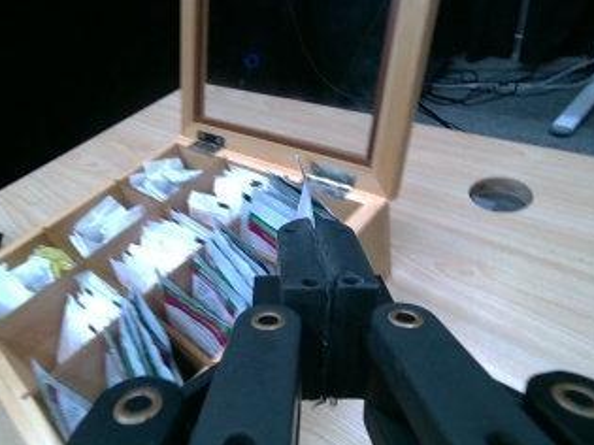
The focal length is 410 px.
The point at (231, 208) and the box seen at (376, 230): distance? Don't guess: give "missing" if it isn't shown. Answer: About 103 millimeters
